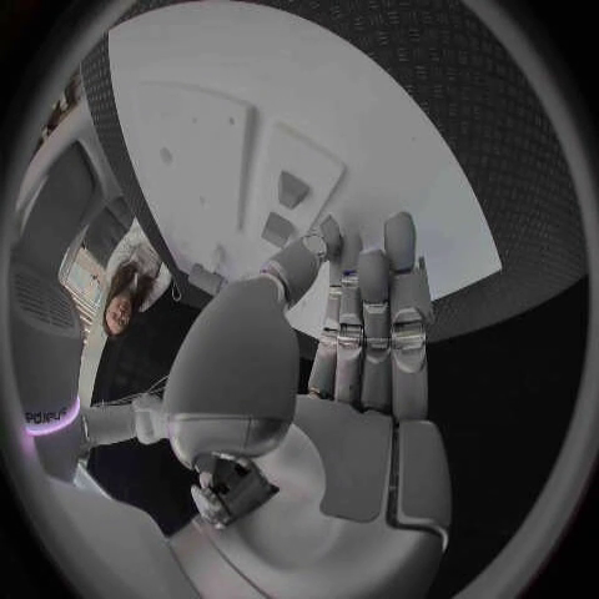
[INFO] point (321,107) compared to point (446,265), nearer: point (321,107)
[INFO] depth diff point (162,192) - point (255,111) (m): 0.064
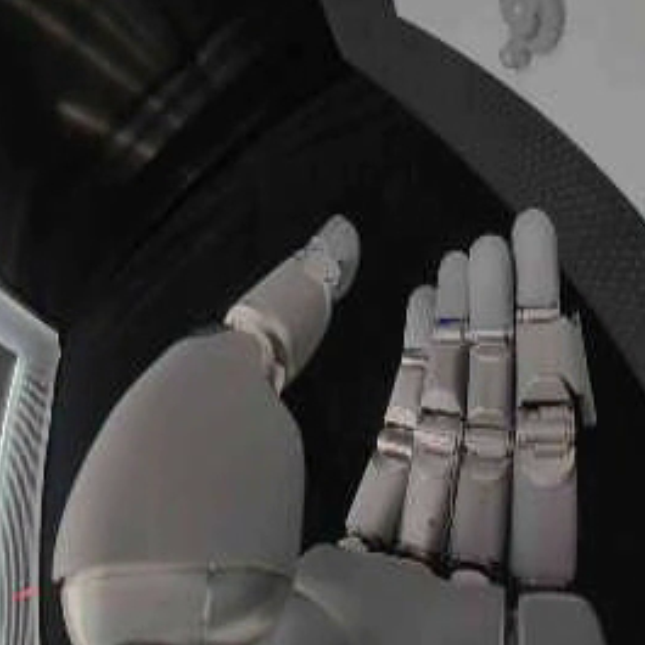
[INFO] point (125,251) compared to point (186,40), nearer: point (186,40)
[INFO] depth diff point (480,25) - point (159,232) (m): -1.092
